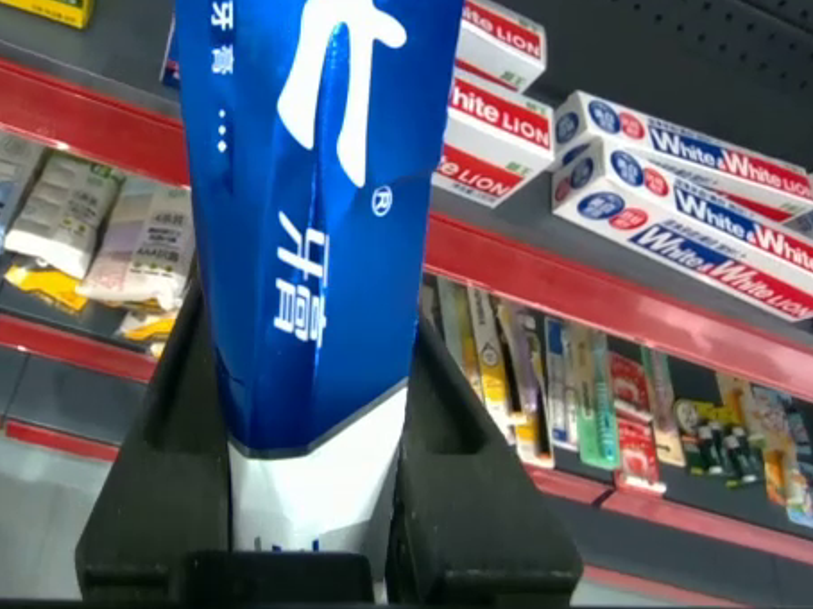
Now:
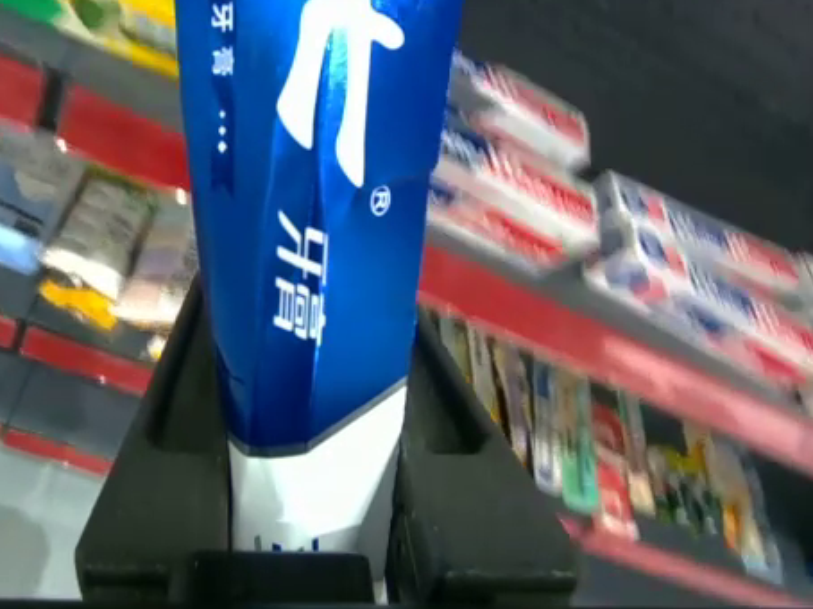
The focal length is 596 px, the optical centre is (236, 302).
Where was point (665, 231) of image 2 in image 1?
[646, 154]
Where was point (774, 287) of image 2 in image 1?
[785, 208]
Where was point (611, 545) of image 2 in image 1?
[634, 504]
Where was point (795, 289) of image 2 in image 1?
[812, 209]
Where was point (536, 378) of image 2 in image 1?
[547, 334]
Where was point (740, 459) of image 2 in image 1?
[783, 405]
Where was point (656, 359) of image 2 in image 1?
[644, 299]
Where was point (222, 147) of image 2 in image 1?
on the gripper
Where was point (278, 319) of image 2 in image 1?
moved
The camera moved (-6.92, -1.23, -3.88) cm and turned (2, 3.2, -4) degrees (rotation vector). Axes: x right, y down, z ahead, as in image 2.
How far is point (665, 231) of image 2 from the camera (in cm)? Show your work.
In image 1: (646, 154)
Lens distortion: small
With the camera's turn undone = (646, 154) rotated by (-2, -3.2, 4) degrees = (604, 207)
Parallax in x = 604 − 665 = -61 px
Pixels from centre = 604 − 236 = 368 px
Depth = (focal length × move right − pixels from centre × move ahead) ÷ parallax = (596 × (-6.92) − 368 × (-3.88)) ÷ (-61) = (-4124.32 − (-1427.84)) ÷ (-61) = -2696.48 ÷ (-61) = 44.2 cm
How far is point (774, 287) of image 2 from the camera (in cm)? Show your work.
In image 1: (785, 208)
Lens distortion: small
With the camera's turn undone = (785, 208) rotated by (-2, -3.2, 4) degrees = (729, 269)
Parallax in x = 729 − 774 = -45 px
Pixels from centre = 729 − 236 = 493 px
Depth = (focal length × move right − pixels from centre × move ahead) ÷ parallax = (596 × (-6.92) − 493 × (-3.88)) ÷ (-45) = (-4124.32 − (-1912.84)) ÷ (-45) = -2211.48 ÷ (-45) = 49.1 cm
